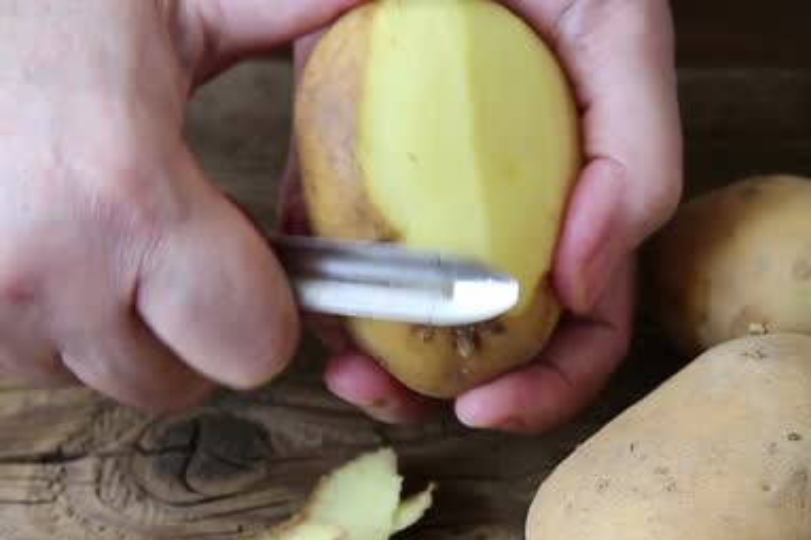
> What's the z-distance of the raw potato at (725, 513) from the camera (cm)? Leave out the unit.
45.5
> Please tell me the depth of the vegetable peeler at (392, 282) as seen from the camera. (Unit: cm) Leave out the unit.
47.1
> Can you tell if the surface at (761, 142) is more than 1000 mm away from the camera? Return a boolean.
false
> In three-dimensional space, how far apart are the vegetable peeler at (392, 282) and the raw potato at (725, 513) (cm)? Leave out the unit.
8.6
